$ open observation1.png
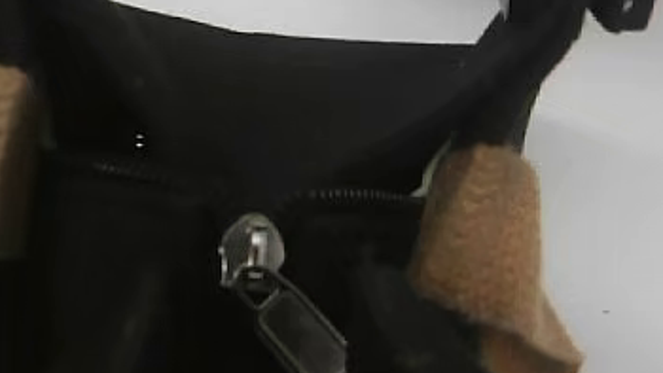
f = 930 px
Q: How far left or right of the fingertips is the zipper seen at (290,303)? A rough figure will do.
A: 3 mm right
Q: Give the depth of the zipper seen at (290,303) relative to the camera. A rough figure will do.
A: 120 mm
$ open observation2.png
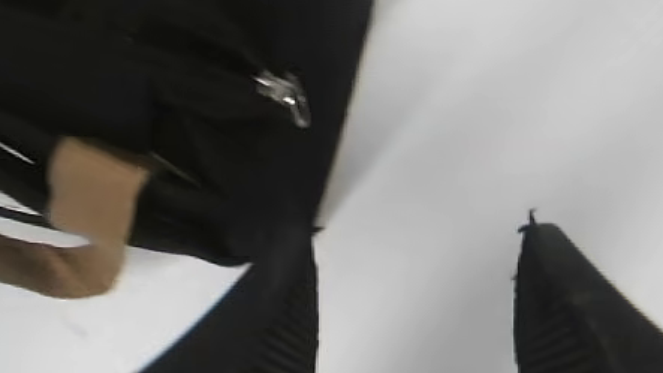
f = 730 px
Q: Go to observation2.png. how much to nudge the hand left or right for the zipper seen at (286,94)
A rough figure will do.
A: 57 mm left
